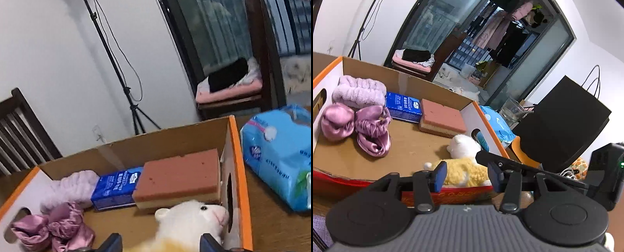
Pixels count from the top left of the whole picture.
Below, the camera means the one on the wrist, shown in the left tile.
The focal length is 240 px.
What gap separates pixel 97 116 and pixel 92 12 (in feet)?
2.37

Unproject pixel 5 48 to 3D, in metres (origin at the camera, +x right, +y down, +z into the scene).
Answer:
(-0.745, -0.436, 1.032)

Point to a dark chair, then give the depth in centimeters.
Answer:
(6, 138), 90.0 centimeters

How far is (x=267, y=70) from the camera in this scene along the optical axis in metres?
1.24

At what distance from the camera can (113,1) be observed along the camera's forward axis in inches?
59.99

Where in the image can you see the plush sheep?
[187, 217]

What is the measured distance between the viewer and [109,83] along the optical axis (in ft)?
6.06

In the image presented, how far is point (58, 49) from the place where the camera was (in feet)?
4.72

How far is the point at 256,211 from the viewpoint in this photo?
22.6 cm

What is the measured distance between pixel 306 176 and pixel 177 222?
124 mm

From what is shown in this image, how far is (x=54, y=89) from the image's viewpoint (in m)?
1.33

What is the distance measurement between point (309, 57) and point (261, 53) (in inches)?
79.52

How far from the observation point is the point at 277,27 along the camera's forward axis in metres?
2.84

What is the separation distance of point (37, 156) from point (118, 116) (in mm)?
955

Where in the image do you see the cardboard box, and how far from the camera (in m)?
(240, 174), 0.181 m

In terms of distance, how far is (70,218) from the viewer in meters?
0.27

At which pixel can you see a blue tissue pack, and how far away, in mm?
(303,158), 201 mm

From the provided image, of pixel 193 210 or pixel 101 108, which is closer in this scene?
pixel 193 210

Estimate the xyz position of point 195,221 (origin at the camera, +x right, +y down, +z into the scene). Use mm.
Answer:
(32, 76, 185)

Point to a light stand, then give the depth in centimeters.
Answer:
(110, 56), 157.3 centimeters

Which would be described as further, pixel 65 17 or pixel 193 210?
pixel 65 17

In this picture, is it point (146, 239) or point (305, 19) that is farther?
point (305, 19)
